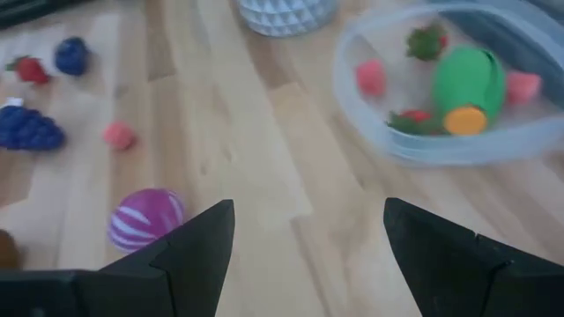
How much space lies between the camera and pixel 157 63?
0.373 metres

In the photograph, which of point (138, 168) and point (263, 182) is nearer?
point (263, 182)

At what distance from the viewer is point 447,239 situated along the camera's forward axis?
0.071 meters

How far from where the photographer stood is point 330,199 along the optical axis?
23.2 cm

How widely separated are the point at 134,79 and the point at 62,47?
11.5 centimetres

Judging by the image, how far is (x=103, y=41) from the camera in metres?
0.428

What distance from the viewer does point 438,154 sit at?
0.619 feet

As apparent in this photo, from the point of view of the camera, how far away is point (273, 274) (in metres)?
0.208

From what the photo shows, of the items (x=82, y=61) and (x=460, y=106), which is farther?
(x=82, y=61)

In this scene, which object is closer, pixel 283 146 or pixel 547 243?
pixel 547 243

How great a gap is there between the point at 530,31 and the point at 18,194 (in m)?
0.503

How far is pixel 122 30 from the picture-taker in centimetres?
43.8

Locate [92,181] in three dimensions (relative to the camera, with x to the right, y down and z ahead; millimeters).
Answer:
(-189, 21, 283)

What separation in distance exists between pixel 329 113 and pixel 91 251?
24.5 centimetres

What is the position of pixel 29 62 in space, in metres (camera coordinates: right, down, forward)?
(-0.337, -0.132, 0.378)

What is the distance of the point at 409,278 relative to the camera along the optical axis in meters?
0.090

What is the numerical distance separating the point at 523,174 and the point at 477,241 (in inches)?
7.93

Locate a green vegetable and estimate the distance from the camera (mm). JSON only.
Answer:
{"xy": [467, 84], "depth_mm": 213}
